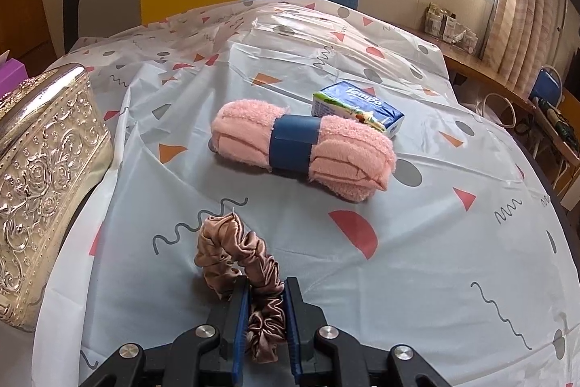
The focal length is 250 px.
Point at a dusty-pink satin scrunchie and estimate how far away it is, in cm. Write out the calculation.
Pixel: (239, 259)
Endpoints: (207, 218), (284, 341)
Span in the image = sqrt((284 - 207)**2 + (341 - 218)**2) = 145 px
Physical span ~ 6.3 cm
Distance = focal length * physical span / span in the image = 250 * 6.3 / 145 = 10.9 cm
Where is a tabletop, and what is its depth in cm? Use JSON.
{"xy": [433, 259], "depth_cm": 13.4}
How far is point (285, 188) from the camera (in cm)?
16.8
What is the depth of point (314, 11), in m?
0.387
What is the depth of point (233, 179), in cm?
17.3
